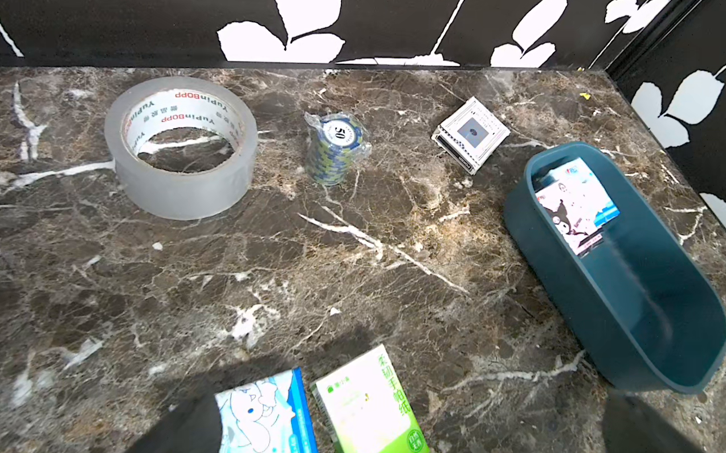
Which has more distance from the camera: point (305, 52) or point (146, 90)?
point (305, 52)

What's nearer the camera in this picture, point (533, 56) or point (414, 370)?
point (414, 370)

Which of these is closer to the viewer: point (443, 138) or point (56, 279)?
point (56, 279)

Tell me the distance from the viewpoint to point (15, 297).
approximately 271 mm

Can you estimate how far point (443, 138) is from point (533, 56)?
approximately 326 mm

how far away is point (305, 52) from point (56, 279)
approximately 316 mm

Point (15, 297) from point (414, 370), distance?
approximately 264 mm

